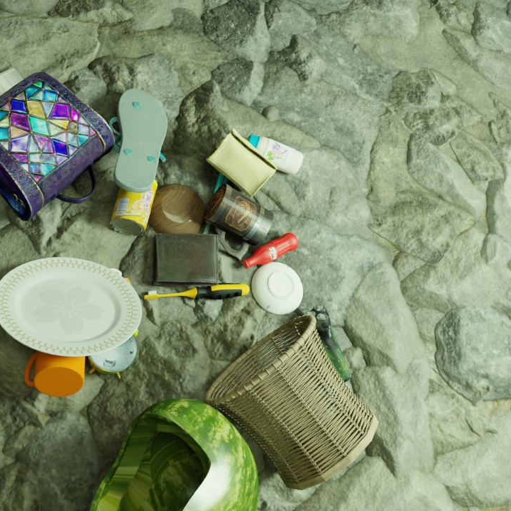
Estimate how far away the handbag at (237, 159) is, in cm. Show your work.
Opposite edges: (219, 144), (265, 183)
Actual size ≈ 11.6 cm
Size in the image = √((265 − 219)² + (183 − 144)²) = 60 px
Focal length ≈ 650 px
Depth = focal length × actual size ÷ size in the image = 650 × 11.6 ÷ 60 = 125.7 cm
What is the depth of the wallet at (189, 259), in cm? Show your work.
Opposite edges: (154, 259), (217, 259)
Actual size ≈ 11.5 cm
Size in the image = 217 − 154 = 63 px
Depth = focal length × actual size ÷ size in the image = 650 × 11.5 ÷ 63 = 118.7 cm
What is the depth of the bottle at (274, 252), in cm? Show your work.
Opposite edges: (243, 266), (297, 238)
Actual size ≈ 11.7 cm
Size in the image = √((297 − 243)² + (266 − 238)²) = 61 px
Depth = focal length × actual size ÷ size in the image = 650 × 11.7 ÷ 61 = 124.7 cm
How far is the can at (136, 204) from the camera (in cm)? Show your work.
Opposite edges: (155, 180), (140, 234)
Actual size ≈ 10.3 cm
Size in the image = √((155 − 140)² + (234 − 180)²) = 56 px
Depth = focal length × actual size ÷ size in the image = 650 × 10.3 ÷ 56 = 119.6 cm
